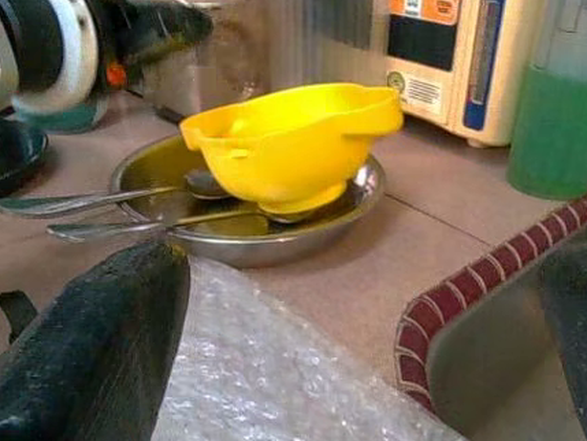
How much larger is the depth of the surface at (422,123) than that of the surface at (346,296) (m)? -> Approximately 0.206 meters.
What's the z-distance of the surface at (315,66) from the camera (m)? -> It's 0.440 meters away.
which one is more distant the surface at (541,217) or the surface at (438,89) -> The surface at (438,89), it's more distant.
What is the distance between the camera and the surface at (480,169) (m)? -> Approximately 0.401 meters.
